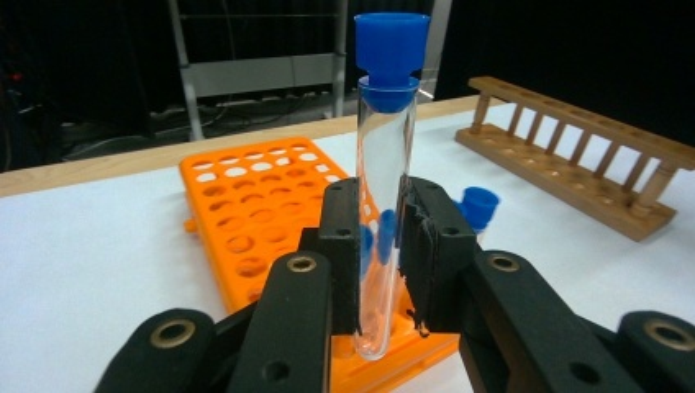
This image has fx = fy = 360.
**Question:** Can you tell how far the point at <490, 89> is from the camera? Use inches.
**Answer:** 16.7 inches

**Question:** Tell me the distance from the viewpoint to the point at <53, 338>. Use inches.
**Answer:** 8.6 inches

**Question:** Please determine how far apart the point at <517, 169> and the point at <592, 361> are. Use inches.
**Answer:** 16.1 inches

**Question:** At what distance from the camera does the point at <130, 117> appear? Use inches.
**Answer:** 59.8 inches

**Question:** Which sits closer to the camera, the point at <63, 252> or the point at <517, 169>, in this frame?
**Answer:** the point at <63, 252>

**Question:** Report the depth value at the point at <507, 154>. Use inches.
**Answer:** 17.1 inches

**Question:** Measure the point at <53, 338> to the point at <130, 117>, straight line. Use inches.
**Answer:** 61.6 inches

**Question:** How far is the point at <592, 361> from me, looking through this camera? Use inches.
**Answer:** 1.9 inches

